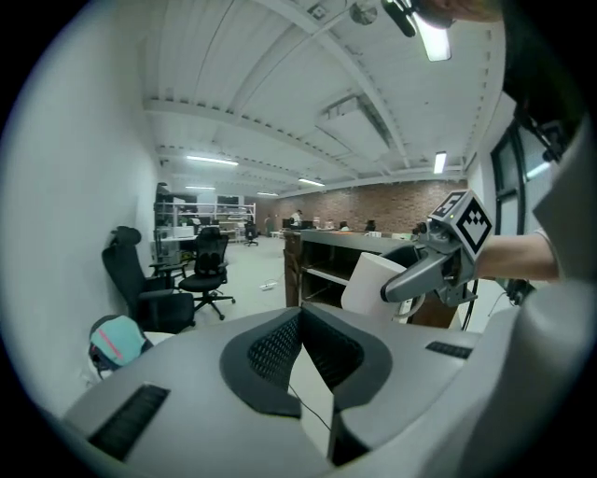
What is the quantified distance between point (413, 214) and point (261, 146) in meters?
4.588

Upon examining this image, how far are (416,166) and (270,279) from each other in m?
4.856

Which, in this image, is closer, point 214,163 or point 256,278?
point 256,278

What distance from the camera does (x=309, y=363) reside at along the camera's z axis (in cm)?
108.6

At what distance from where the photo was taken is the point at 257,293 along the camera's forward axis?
2128 millimetres

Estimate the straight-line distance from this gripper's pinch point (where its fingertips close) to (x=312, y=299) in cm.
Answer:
116.8

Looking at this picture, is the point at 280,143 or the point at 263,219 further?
the point at 263,219

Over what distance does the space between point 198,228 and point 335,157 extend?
4.603 meters

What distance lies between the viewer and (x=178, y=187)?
4.273m

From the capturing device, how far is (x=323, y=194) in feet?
19.062

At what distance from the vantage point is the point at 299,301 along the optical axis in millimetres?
1164

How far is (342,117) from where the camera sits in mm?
1523

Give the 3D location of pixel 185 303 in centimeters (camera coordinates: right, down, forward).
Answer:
(-102.5, 59.3, 97.6)

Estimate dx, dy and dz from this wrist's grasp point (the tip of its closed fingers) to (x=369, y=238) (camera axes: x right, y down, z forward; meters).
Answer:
(0.369, -0.046, 0.614)

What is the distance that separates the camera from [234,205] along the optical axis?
5293 mm

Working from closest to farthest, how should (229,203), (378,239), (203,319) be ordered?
(378,239) < (203,319) < (229,203)

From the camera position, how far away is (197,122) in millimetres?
1735

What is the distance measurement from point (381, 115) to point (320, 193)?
4432mm

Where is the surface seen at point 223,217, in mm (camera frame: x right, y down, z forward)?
(-3243, -808, 5460)

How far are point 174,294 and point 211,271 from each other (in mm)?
729

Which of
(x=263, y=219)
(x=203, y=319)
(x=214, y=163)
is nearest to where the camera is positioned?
(x=203, y=319)

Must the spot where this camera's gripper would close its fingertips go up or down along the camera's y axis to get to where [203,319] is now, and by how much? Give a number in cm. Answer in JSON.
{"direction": "down", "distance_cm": 94.6}

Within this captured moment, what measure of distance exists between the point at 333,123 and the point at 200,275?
2823mm

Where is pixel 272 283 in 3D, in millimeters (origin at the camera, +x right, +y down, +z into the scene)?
(-509, 846, 2482)

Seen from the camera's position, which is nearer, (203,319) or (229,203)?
(203,319)

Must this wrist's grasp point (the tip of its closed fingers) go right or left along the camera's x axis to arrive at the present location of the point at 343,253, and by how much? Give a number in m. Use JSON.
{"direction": "right", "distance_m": 0.401}

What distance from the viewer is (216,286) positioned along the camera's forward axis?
141.6cm
